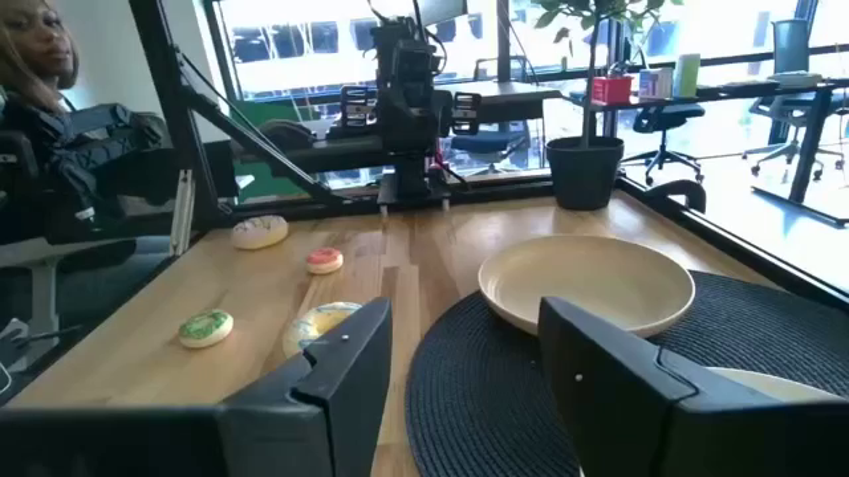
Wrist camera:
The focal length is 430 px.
Question: Tell me the sideways distance I'd have to cover to line up with the cream plate at 602,272. Answer in cm.
Answer: Right: 17.1 cm

Question: how far in front of the tool tip is the cream plate at 602,272, along the approach
Answer in cm.
Answer: About 32.4 cm

Question: What left/right and up/down correction puts the white plate at 800,391 dead ahead of the jaws (cm)?
Answer: Right: 22.7 cm, down: 13.4 cm

